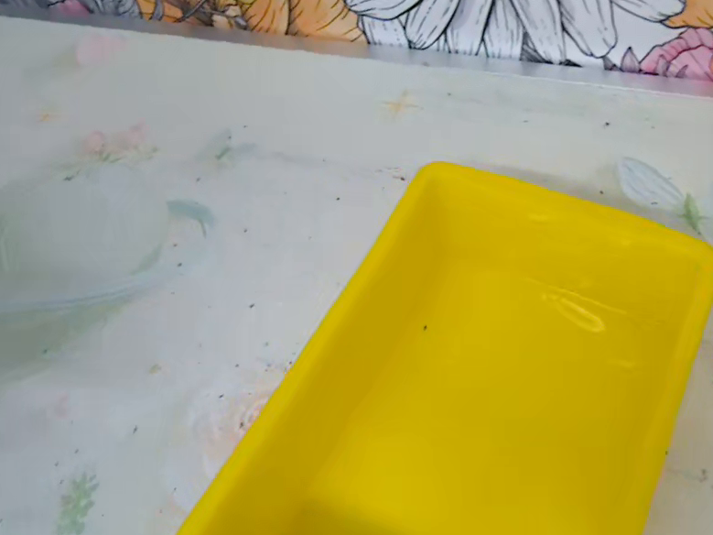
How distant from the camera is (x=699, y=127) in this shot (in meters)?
0.417

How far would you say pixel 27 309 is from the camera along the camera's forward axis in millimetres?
477

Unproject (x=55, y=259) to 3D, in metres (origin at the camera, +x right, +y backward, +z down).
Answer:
(-0.211, -0.497, -0.006)

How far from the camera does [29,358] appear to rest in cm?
45.1

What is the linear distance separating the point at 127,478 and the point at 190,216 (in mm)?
181

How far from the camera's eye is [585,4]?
0.470 m

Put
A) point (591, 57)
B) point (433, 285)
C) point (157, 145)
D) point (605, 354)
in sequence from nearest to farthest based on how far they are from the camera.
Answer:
point (605, 354) < point (433, 285) < point (591, 57) < point (157, 145)

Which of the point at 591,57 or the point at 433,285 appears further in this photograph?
the point at 591,57

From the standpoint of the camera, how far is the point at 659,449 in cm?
23.9

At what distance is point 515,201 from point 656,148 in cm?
15.7

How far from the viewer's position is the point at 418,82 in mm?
513

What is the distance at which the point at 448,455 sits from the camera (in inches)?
13.12

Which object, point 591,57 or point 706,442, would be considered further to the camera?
point 591,57

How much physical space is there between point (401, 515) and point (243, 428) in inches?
4.29

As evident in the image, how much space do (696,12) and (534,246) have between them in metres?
0.243

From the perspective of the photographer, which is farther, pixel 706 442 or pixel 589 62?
pixel 589 62

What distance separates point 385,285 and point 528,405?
0.102 m

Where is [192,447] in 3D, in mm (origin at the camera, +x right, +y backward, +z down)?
(-90, -381, 97)

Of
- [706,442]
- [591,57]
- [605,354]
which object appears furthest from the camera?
[591,57]

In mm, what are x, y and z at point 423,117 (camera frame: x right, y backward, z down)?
(56, -488, -111)

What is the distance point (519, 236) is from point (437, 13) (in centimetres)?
26.5

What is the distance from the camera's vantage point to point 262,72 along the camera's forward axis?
0.565m

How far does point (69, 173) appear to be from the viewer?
1.799 ft
